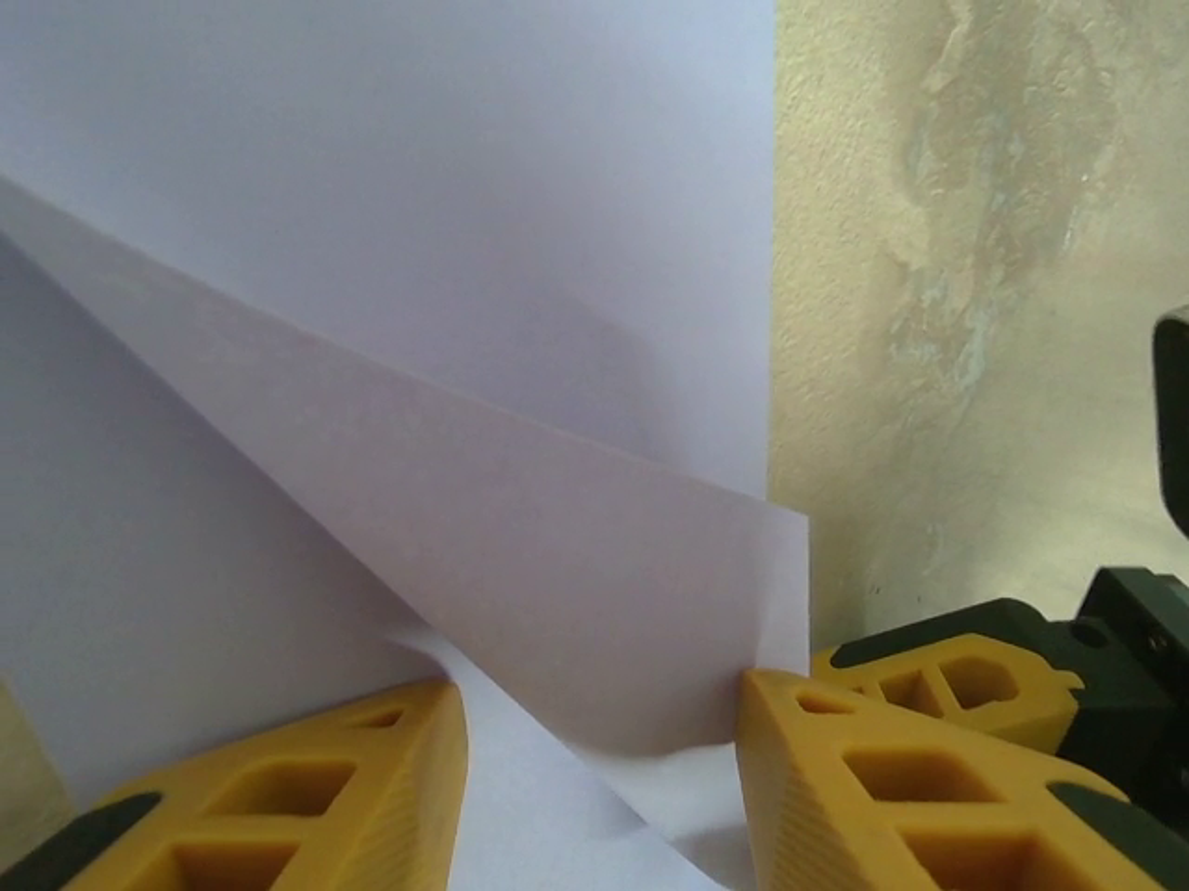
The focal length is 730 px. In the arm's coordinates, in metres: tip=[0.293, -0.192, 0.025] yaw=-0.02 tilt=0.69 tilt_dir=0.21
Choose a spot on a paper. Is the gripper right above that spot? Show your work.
Paper: at (509, 199)
Going straight down, the gripper lands at: (593, 704)
Offset right in the picture ≈ -0.005 m
Offset up in the picture ≈ 0.062 m
Picture right, in the arm's axes = (cos(yaw), sin(yaw)) = (cos(-0.02), sin(-0.02)) = (1.000, -0.020)
Picture up, in the arm's axes = (-sin(yaw), cos(yaw)) = (0.020, 1.000)
Move = offset right · picture right + offset up · picture up = -0.005 · (1.000, -0.020) + 0.062 · (0.020, 1.000) = (-0.004, 0.062) m
New position = tip + move = (0.293, -0.192) + (-0.004, 0.062) = (0.289, -0.130) m
Length of the move = √((-0.004)² + 0.062²) = 0.062 m
Lined up (within 0.02 m)? 0.062 ≥ 0.02, so no
